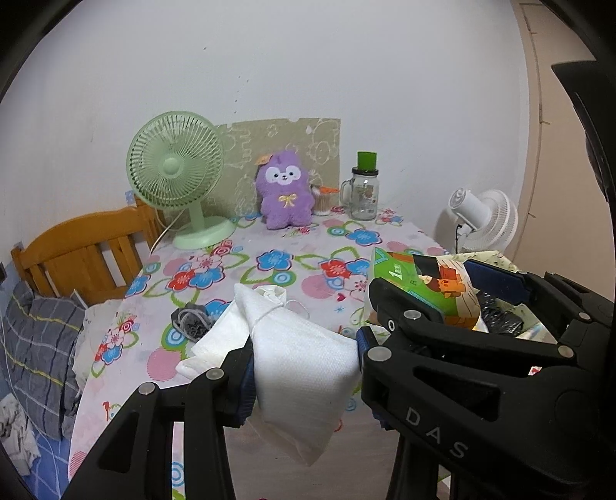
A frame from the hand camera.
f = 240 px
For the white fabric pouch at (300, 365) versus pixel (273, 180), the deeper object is pixel (273, 180).
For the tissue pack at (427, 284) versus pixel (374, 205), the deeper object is pixel (374, 205).
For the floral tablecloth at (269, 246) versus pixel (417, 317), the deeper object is the floral tablecloth at (269, 246).
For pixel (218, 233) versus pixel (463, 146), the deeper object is pixel (463, 146).
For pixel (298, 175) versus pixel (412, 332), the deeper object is pixel (298, 175).
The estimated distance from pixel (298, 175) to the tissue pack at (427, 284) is 528 mm.
